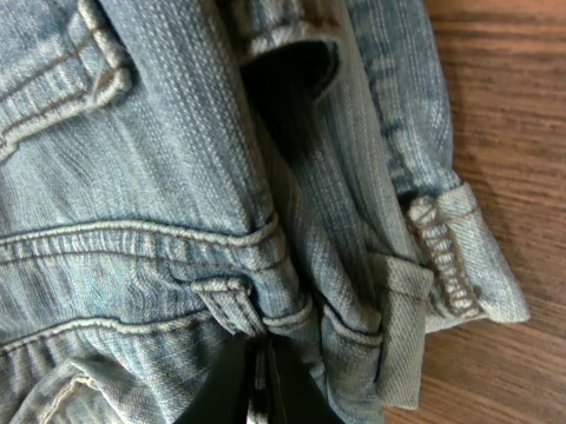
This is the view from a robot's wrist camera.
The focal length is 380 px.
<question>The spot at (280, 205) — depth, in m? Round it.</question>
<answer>0.09</answer>
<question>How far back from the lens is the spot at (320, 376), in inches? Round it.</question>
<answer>4</answer>
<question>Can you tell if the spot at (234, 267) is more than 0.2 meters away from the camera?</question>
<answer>no</answer>
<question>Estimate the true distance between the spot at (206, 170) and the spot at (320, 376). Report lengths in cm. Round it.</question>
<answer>6</answer>
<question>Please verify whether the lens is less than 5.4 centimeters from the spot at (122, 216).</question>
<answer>no</answer>
